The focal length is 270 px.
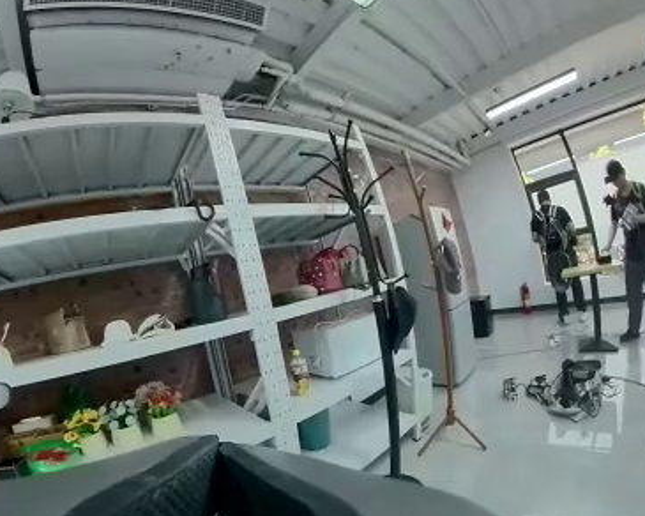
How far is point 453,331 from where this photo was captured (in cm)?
225.2

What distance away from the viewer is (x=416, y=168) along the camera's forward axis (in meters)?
4.01

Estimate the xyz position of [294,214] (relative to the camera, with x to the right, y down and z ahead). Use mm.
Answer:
(-116, -188, 1176)

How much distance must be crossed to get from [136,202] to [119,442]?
4.172ft

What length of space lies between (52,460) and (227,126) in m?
1.47

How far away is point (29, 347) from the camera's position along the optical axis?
71.1 centimetres

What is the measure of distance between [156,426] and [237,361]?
719 mm

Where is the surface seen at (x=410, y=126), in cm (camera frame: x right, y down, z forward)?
(115.6, -163.3, 343.3)

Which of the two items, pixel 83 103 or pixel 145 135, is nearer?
pixel 145 135

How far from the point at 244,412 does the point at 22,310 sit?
4.045ft

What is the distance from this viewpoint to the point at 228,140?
1.04 metres

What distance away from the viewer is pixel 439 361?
228.5 cm

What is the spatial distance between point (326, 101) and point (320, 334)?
1821 mm

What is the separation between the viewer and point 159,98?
1387 mm

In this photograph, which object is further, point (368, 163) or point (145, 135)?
point (368, 163)

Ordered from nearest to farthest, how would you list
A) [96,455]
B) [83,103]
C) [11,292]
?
1. [96,455]
2. [11,292]
3. [83,103]

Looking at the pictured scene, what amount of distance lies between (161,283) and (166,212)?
2.252 ft

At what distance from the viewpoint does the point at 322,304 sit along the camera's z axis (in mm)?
1166

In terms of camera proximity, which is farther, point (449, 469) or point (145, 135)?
point (449, 469)

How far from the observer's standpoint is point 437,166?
4.52m

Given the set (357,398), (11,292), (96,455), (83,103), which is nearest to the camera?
(96,455)

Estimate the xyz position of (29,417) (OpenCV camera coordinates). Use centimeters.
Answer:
(-134.7, 73.5, 60.0)

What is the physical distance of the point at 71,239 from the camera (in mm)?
637
